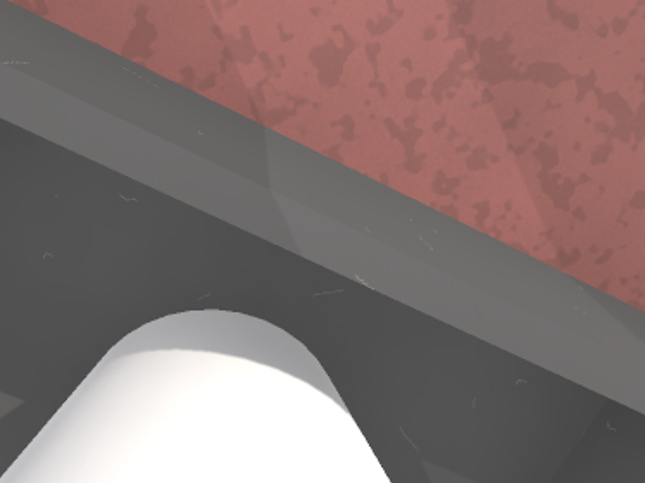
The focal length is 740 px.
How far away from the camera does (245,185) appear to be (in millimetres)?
102

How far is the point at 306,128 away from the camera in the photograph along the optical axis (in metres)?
0.152

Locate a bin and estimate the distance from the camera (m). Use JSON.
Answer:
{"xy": [61, 256], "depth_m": 0.153}

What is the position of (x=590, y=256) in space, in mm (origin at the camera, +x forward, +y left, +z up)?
(168, -59, -3)

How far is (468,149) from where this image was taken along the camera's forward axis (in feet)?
0.516

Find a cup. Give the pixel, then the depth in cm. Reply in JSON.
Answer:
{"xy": [218, 452], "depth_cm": 9.3}

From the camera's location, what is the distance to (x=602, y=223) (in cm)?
16.6

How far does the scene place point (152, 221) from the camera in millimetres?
152

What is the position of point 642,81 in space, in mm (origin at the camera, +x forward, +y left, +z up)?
(156, -66, 33)

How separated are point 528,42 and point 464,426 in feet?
0.287

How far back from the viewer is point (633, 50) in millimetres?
154

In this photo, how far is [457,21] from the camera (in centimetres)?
14.8

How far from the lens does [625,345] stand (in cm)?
12.5

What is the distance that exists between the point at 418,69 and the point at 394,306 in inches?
2.01
